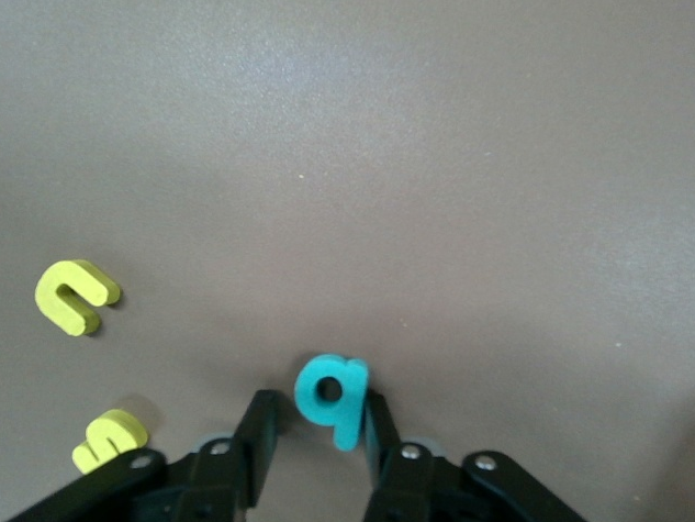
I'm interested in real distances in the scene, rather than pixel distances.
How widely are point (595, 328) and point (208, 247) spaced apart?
142 millimetres

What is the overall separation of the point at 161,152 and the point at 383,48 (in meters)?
0.088

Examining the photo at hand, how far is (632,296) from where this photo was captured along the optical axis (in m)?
0.147

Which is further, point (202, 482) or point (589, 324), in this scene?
point (589, 324)

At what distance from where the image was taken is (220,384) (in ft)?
0.523

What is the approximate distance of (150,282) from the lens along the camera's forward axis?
15.9cm

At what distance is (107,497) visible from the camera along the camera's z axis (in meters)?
0.095

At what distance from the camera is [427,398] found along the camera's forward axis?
154 millimetres

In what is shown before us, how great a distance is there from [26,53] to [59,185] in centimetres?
4.9

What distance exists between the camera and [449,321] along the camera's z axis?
0.152 m

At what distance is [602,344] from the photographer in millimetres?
149

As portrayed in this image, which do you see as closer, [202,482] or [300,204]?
[202,482]

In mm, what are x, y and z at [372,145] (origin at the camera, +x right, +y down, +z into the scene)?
(9, -41, 150)

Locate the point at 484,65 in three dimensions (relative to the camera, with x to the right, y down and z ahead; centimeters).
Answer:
(4.8, -6.8, 14.6)

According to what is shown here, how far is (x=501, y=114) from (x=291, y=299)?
3.88 inches

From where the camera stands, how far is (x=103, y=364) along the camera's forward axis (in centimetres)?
16.2

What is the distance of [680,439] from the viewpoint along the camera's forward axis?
0.489 ft

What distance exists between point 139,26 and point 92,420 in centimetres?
14.9

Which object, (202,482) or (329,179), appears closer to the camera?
(202,482)

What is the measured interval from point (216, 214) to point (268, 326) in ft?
0.148

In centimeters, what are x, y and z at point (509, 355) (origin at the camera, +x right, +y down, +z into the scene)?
(5.8, 3.4, 15.2)
